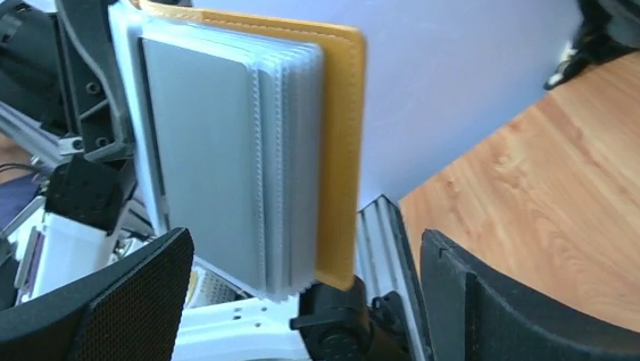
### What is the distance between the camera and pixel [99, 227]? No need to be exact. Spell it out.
Forty centimetres.

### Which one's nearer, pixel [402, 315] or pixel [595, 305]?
Pixel [595, 305].

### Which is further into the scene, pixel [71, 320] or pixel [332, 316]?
Pixel [332, 316].

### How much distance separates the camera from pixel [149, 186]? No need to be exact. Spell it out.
Twenty centimetres.

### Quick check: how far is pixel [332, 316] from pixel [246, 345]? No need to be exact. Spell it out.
Ten centimetres.

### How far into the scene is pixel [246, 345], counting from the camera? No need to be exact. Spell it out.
Fifty centimetres.

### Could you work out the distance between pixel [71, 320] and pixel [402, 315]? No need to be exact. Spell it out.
Fifty-six centimetres.

